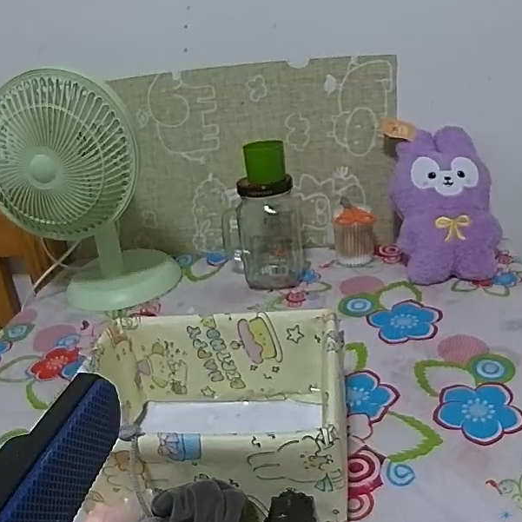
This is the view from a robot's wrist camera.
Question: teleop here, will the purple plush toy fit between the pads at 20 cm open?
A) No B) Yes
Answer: B

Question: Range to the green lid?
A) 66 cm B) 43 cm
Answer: A

